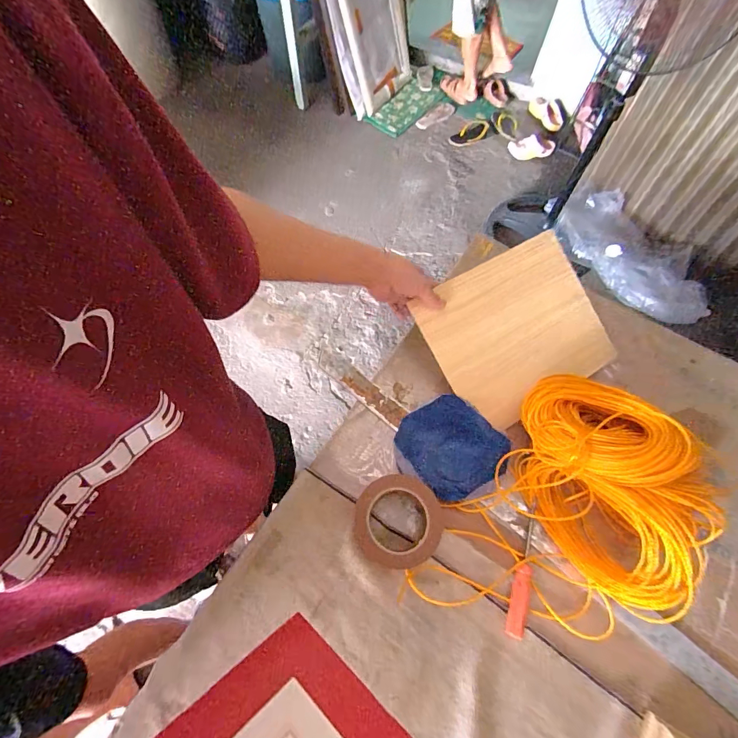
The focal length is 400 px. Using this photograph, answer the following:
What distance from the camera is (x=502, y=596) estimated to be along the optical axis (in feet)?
1.696

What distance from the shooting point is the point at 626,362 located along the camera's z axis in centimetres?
65.3

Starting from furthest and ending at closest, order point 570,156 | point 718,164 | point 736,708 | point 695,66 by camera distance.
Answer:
point 570,156, point 718,164, point 695,66, point 736,708

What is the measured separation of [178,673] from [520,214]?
1.889 meters

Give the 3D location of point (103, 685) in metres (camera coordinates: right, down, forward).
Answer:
(-0.491, 0.585, 0.732)

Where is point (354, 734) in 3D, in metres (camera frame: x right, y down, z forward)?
(-0.014, 0.358, 0.388)

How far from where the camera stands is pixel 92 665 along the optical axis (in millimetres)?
748

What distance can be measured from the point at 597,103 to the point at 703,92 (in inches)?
19.35

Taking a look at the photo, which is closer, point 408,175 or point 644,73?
point 644,73

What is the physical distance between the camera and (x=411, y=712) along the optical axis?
0.472 metres

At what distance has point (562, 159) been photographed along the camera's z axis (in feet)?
6.126

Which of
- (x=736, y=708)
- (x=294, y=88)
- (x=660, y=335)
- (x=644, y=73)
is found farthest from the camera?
(x=294, y=88)

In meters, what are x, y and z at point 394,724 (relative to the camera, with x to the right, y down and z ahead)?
(0.025, 0.360, 0.402)

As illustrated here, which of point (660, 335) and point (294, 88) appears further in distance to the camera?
point (294, 88)

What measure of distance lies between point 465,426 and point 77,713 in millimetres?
836

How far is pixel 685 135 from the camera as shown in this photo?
148.3 centimetres

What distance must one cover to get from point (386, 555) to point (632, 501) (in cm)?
31.2

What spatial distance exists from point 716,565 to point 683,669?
140mm

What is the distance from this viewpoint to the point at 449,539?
551 mm

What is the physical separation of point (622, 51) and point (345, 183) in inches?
51.54

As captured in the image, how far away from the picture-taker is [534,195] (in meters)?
1.776

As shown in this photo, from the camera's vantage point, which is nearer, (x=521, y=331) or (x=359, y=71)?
(x=521, y=331)

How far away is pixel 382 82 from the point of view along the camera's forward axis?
2079 mm
